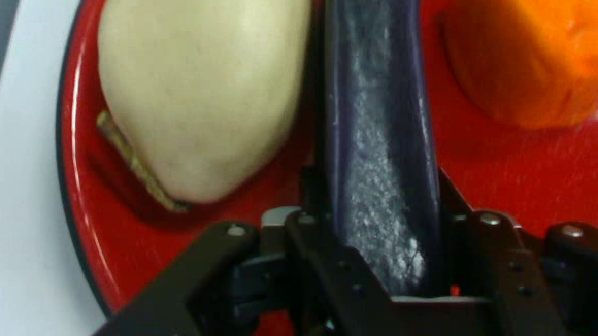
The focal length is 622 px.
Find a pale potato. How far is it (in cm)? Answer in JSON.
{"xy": [201, 53], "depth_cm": 19.2}
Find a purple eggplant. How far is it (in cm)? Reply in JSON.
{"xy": [379, 140], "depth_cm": 16.1}
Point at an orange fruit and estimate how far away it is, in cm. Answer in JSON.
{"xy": [531, 36], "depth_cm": 19.1}
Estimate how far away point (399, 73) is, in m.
0.167
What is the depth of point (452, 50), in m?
0.234
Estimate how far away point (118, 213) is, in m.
0.223
